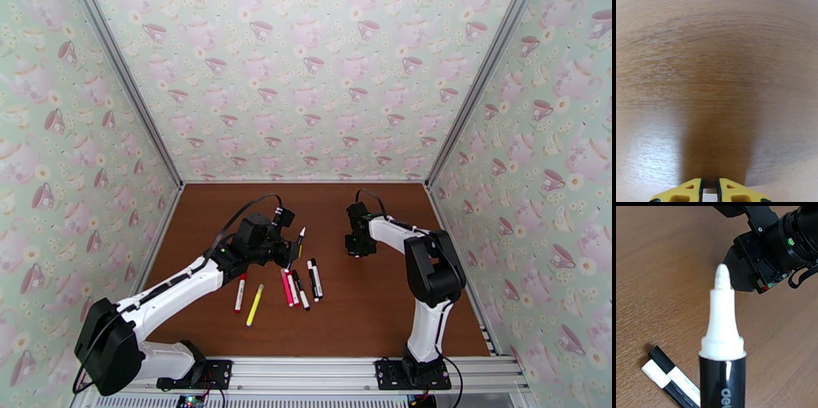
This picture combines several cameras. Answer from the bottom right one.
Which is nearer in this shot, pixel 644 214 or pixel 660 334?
pixel 660 334

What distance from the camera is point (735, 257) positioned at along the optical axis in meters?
0.299

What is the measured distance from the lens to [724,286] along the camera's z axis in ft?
0.243

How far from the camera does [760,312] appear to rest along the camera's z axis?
363 millimetres

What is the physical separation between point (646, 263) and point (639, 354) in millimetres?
118

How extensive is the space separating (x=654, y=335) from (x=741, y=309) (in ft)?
0.424

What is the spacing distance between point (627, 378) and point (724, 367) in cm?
21.9

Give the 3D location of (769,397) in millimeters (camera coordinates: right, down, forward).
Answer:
(68, 120, 315)

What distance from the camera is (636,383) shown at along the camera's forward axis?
10.03 inches

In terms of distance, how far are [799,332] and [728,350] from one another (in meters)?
0.339

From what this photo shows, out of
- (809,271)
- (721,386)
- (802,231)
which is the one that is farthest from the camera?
(809,271)

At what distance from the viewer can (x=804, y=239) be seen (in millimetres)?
229

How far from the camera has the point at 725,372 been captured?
0.068m

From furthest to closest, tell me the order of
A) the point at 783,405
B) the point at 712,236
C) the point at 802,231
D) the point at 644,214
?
the point at 712,236 → the point at 644,214 → the point at 783,405 → the point at 802,231

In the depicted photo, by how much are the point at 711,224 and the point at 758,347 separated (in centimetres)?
20.4

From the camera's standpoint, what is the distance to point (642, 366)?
0.265m

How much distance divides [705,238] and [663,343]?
0.576 feet

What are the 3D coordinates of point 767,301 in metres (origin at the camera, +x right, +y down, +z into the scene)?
(0.076, -0.009, 0.378)

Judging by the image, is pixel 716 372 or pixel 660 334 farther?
pixel 660 334

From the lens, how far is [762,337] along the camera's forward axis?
13.69 inches

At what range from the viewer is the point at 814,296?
43.1cm

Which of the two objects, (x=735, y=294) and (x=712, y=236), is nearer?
(x=735, y=294)

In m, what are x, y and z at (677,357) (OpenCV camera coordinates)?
(-0.046, 0.059, 0.287)
